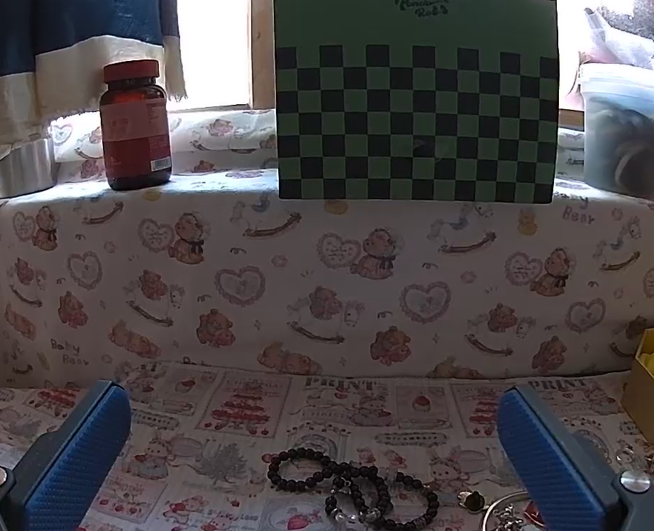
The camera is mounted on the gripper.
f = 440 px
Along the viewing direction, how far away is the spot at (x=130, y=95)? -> 29.5 centimetres from the camera.
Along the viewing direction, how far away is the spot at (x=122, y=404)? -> Approximately 9.8 centimetres.
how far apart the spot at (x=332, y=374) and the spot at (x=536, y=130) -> Just about 23.0 centimetres.
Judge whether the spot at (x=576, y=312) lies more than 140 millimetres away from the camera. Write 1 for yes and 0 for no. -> 1
